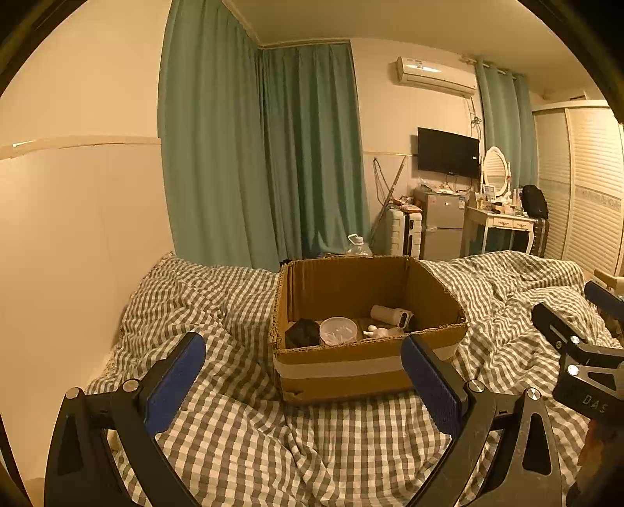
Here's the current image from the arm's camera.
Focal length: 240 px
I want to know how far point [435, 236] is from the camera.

1.87 metres

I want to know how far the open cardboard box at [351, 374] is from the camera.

0.28 metres

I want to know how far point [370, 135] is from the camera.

2.02 metres

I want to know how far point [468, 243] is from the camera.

2.07 metres

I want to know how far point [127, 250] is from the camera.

0.59 metres

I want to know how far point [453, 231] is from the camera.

1.84 metres

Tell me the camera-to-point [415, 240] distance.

1.89 metres

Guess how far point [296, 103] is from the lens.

2.00 metres

